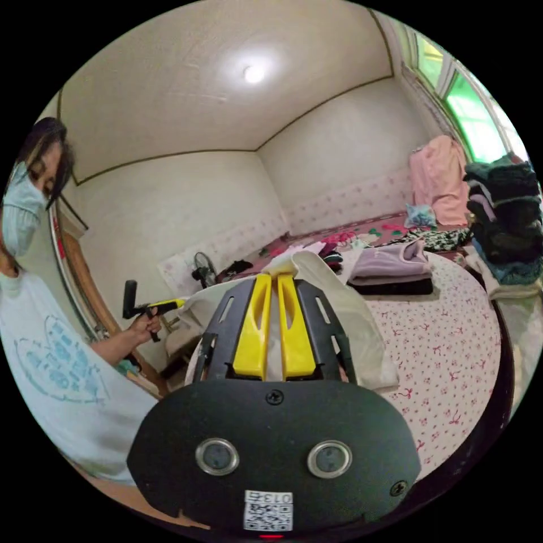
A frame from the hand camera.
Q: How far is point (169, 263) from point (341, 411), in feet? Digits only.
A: 7.4
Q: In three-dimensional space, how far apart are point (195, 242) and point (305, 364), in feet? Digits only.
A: 7.6
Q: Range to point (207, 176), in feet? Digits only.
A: 7.1
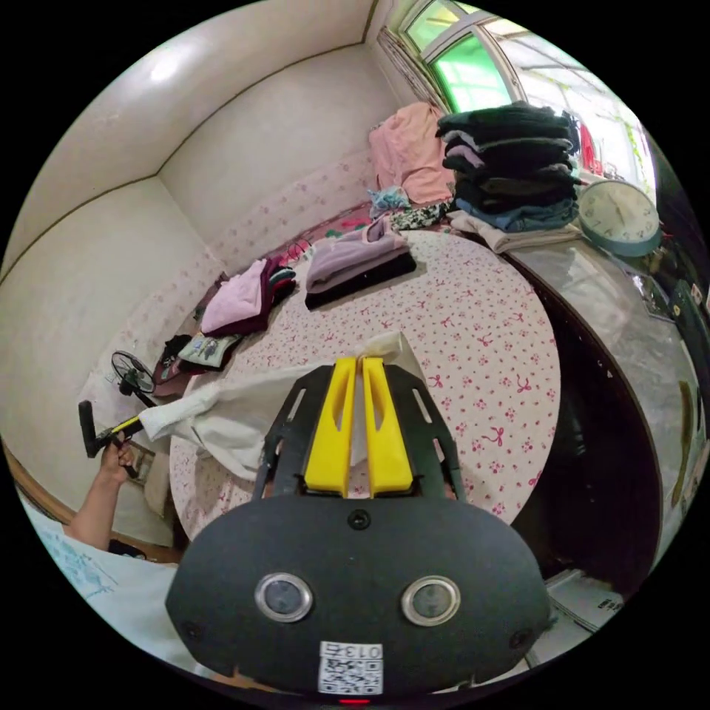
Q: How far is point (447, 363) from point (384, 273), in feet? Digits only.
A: 1.2
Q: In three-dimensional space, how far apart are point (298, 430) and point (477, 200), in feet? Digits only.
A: 2.2
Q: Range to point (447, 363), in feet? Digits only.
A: 1.2
